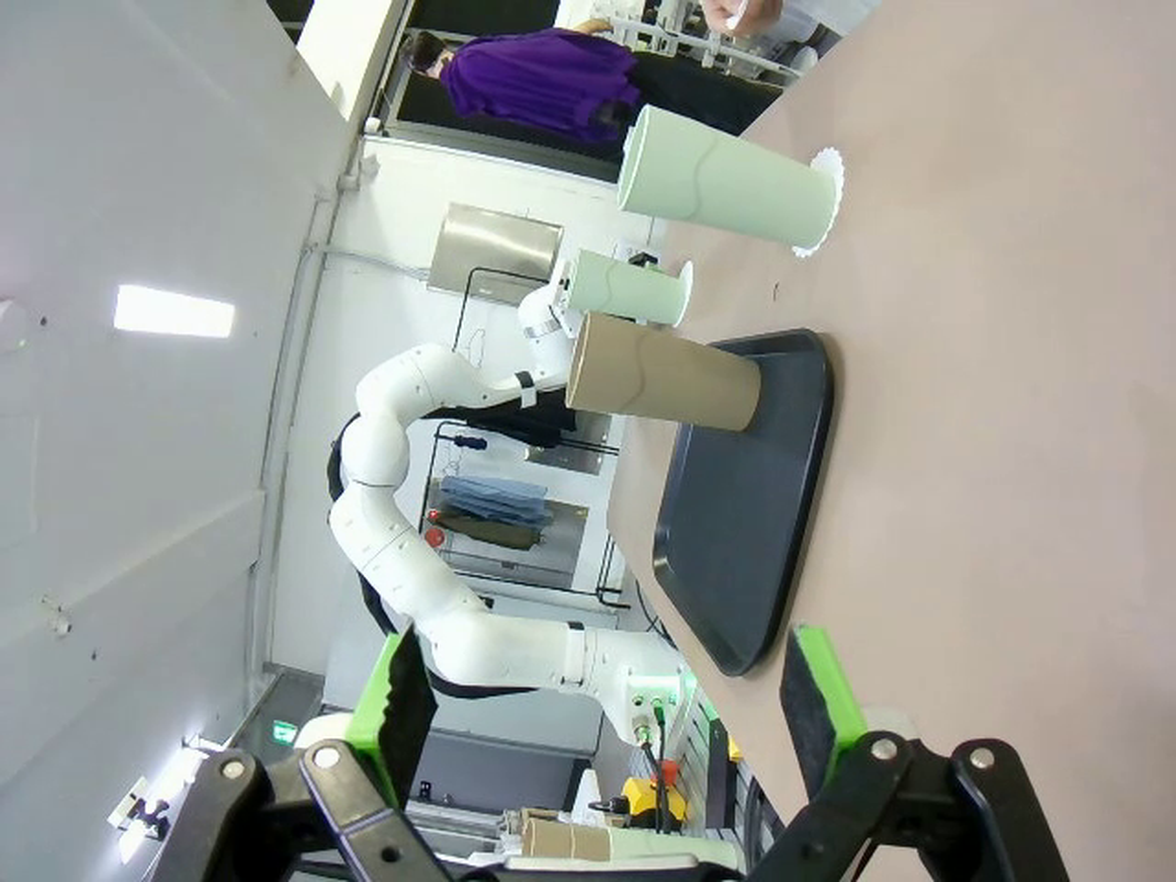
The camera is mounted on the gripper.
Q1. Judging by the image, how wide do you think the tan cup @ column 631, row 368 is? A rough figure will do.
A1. 7 centimeters.

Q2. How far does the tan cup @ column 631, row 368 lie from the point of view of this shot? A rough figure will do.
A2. 53 centimeters.

